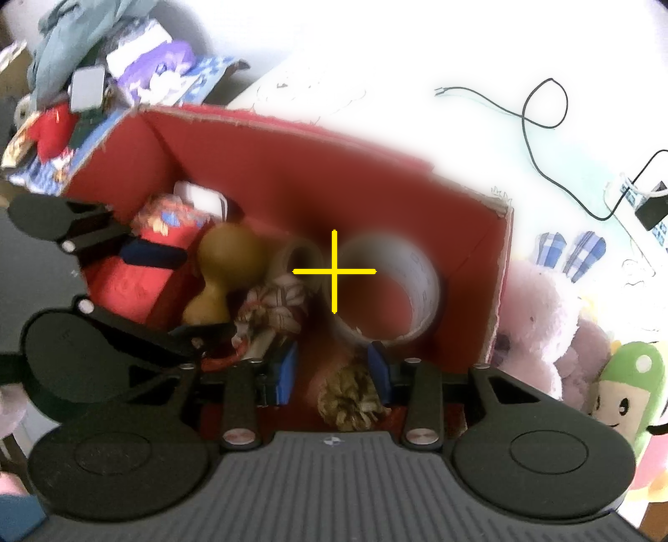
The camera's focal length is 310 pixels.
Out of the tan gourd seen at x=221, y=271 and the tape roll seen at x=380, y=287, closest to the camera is the tan gourd.
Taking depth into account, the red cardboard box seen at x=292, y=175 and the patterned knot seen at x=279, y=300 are 89 millimeters apart.
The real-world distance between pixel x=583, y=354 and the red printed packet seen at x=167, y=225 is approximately 375 millimeters.
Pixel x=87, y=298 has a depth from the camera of 105 millimeters.
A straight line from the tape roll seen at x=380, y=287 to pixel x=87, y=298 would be 222 millimeters long.
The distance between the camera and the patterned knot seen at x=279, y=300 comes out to 212 millimeters.
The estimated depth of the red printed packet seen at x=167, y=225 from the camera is 244 millimeters.
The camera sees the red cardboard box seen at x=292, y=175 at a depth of 214 millimeters.
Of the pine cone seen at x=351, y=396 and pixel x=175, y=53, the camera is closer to the pine cone seen at x=351, y=396.
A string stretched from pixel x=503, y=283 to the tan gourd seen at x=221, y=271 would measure 189 millimeters.
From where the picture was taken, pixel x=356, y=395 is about 194 millimeters away.
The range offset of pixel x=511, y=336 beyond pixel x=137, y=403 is 86 millimeters.
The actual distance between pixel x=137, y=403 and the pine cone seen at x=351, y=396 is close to 154 millimeters.
